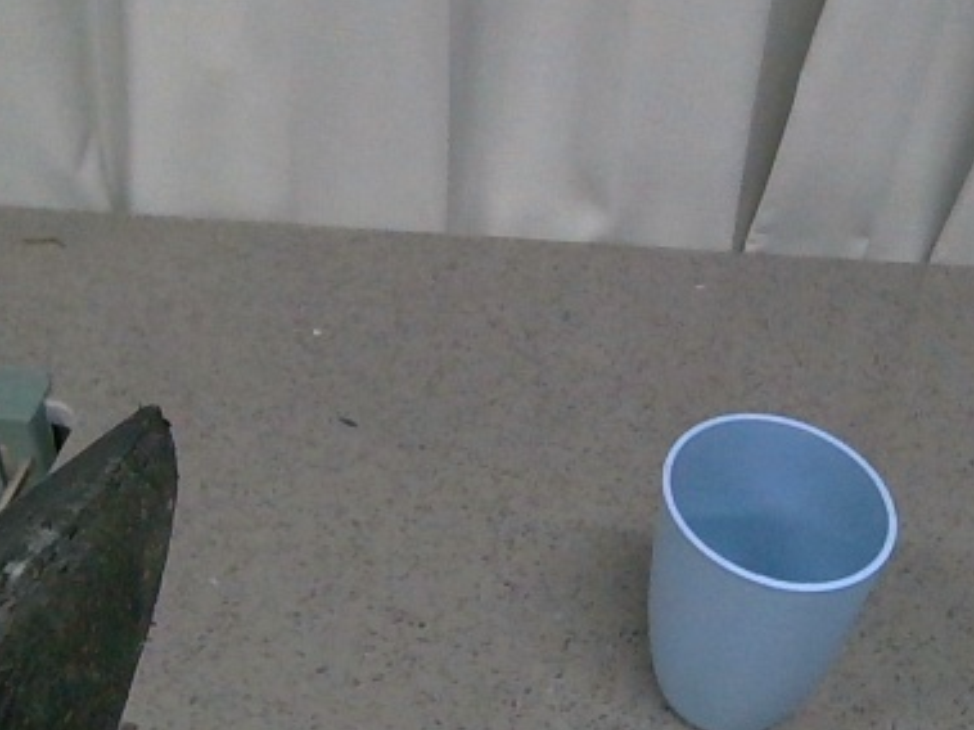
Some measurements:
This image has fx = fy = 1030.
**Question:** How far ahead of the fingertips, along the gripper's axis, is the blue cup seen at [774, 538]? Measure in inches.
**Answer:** About 8.3 in.

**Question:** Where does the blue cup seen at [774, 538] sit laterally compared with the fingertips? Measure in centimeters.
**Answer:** Right 9.7 cm.

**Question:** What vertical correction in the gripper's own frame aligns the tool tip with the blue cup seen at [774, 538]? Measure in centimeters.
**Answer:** Down 22.6 cm.

